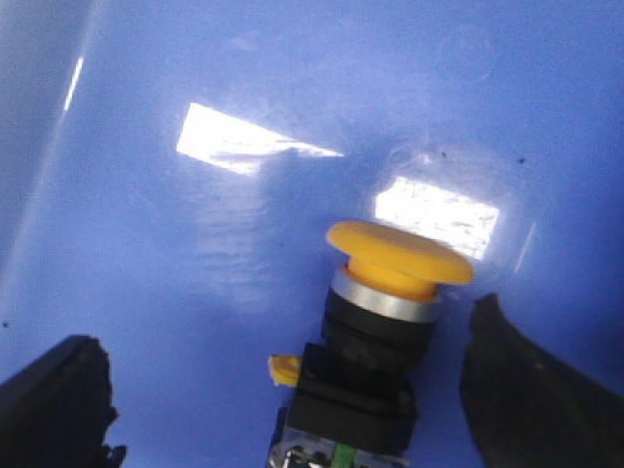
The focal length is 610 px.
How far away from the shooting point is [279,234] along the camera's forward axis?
18.4 cm

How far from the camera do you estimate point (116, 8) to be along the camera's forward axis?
179 mm

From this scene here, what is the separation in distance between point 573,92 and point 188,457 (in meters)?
0.16

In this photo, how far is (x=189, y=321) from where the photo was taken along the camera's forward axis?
18.7 cm

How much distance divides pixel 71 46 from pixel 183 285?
7.8 centimetres

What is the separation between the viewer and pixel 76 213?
185mm

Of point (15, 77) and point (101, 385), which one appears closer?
point (101, 385)

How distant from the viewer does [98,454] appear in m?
0.10

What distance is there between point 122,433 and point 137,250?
0.06 meters

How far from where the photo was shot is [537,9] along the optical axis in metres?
0.18

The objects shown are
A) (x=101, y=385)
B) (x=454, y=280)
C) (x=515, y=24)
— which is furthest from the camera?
(x=515, y=24)

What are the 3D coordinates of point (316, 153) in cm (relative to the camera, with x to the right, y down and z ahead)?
(0.1, -2.4, 18.2)

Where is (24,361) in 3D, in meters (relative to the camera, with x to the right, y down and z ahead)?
(-0.090, 0.040, 0.189)

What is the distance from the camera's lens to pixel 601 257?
7.14 inches

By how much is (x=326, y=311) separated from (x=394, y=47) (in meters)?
0.08

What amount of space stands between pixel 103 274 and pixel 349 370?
82mm

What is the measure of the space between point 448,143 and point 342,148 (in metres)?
0.03

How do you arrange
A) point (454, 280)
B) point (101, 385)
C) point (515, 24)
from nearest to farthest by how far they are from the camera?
point (101, 385) → point (454, 280) → point (515, 24)

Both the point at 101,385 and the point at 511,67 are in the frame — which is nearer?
the point at 101,385

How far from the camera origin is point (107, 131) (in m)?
0.18

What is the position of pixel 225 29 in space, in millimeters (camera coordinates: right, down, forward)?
(-26, -61, 180)

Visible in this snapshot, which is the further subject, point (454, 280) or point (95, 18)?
point (95, 18)

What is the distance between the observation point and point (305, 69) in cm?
18.0
